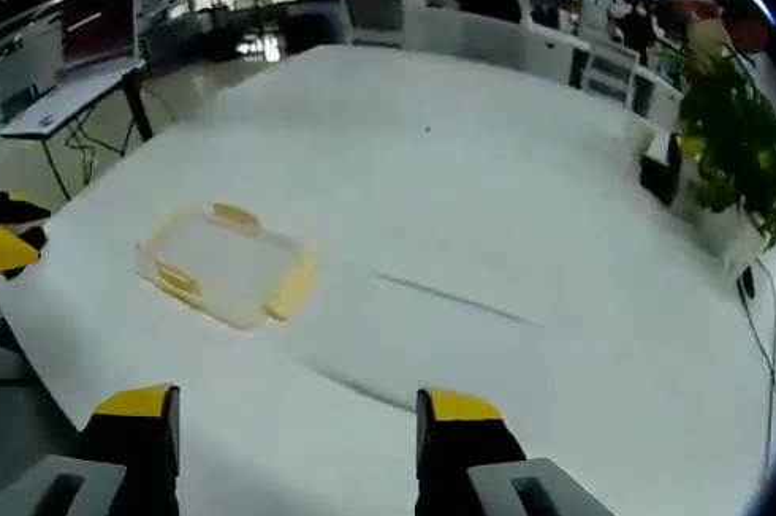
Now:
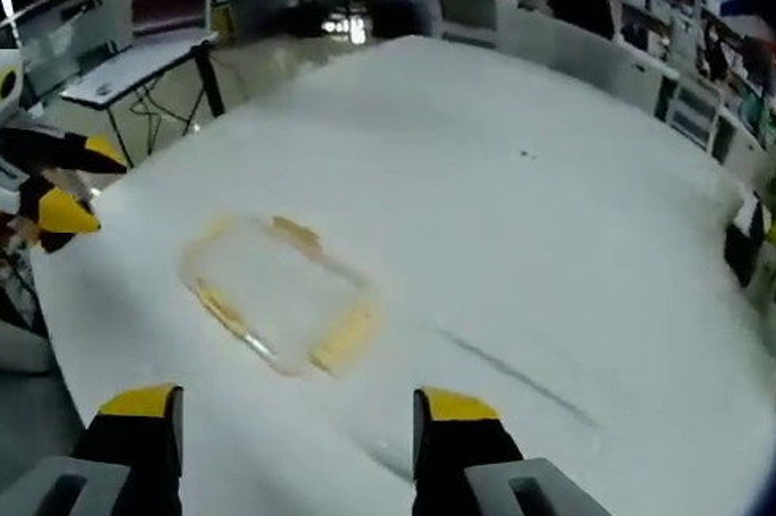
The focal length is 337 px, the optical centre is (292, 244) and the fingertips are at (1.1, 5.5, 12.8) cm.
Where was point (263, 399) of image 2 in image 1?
[229, 353]
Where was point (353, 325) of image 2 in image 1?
[298, 281]
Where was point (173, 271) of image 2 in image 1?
[131, 267]
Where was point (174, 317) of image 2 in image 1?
[137, 303]
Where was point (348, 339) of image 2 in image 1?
[295, 292]
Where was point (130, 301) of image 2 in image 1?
[94, 299]
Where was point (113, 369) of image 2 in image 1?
[87, 359]
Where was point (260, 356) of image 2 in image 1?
[219, 320]
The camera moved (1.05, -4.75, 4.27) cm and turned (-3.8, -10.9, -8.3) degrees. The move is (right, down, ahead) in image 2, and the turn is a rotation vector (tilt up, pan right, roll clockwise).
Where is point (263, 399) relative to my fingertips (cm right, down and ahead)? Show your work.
Same point in image 1: (229, 353)
Lens distortion: too large to triangulate
Depth by eye: about 22.9 cm
Right of the camera: about -2.1 cm
Down from the camera: about 11.5 cm
From the fingertips = (right, down, depth) - fingertips = (-2.1, 11.5, 22.9) - (1.1, 5.5, 12.8) = (-3.2, 6.0, 10.1) cm
Would closing now pinch that exact spot? no
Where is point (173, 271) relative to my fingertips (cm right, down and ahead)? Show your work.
Same point in image 1: (131, 267)
Lens distortion: small
With the camera's turn undone = (131, 267) rotated by (3.8, 10.9, 8.3) degrees = (204, 226)
Parallax in y = 226 - 271 = -45 px
Pixels from centre = 226 - 244 = -18 px
Depth = (focal length * move down - pixels from centre * move ahead) / parallax = (337 * (-4.75) - (-18) * 4.27) / (-45) = (-1600.75 - (-76.86)) / (-45) = -1523.89 / (-45) = 33.9 cm
Right of the camera: about -12.5 cm
Down from the camera: about 2.9 cm
From the fingertips = (right, down, depth) - fingertips = (-12.5, 2.9, 33.9) - (1.1, 5.5, 12.8) = (-13.6, -2.6, 21.1) cm
Would closing now pinch that exact spot? no
